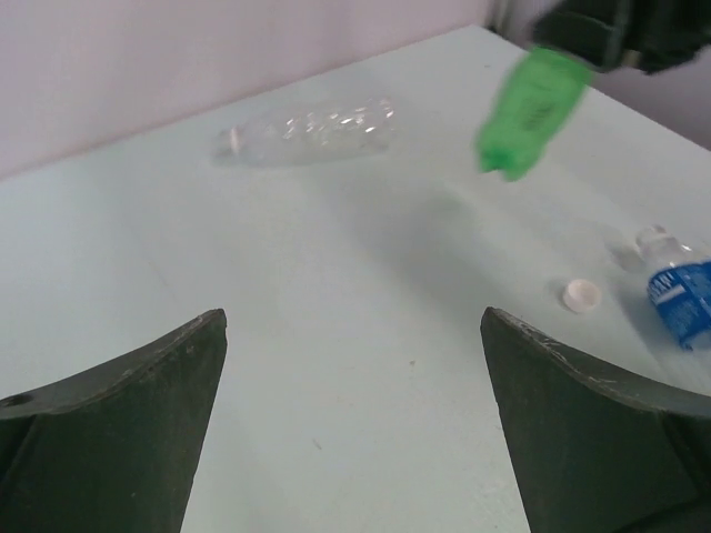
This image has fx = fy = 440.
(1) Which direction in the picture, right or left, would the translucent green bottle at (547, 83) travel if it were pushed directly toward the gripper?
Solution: left
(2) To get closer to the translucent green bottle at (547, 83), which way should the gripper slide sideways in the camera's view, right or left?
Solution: right
